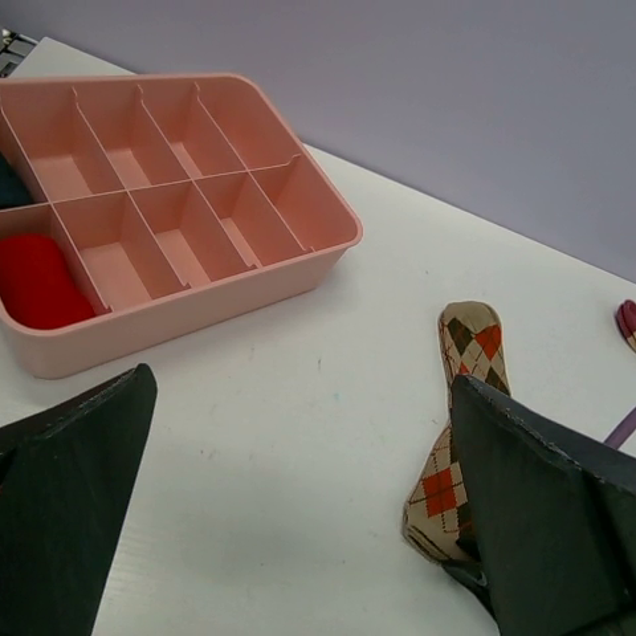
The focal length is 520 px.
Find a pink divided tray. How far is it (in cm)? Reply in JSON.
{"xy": [192, 215], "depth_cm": 46.7}
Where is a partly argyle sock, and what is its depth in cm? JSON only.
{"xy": [436, 513], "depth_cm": 43.2}
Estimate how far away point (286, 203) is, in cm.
53.7
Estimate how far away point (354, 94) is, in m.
0.60
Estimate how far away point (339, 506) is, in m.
0.42
